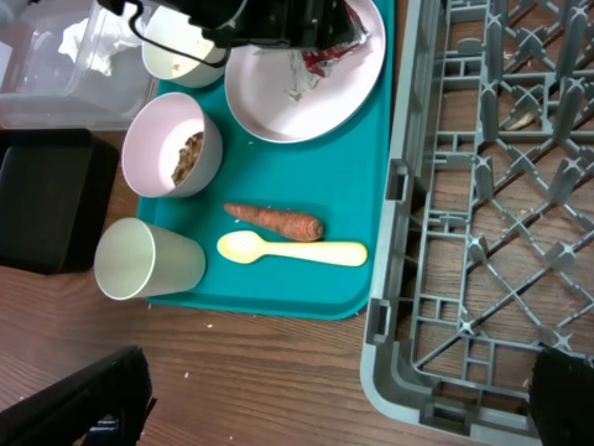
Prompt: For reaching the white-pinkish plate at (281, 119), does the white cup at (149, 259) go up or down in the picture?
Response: up

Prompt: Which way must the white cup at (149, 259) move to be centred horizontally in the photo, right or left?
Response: right

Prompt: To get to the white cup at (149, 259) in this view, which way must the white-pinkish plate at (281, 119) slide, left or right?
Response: left

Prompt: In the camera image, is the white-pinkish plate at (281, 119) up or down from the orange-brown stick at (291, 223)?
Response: up

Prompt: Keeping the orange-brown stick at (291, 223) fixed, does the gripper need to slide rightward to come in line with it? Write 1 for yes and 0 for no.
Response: 0

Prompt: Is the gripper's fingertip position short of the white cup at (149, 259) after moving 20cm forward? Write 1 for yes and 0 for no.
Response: 1

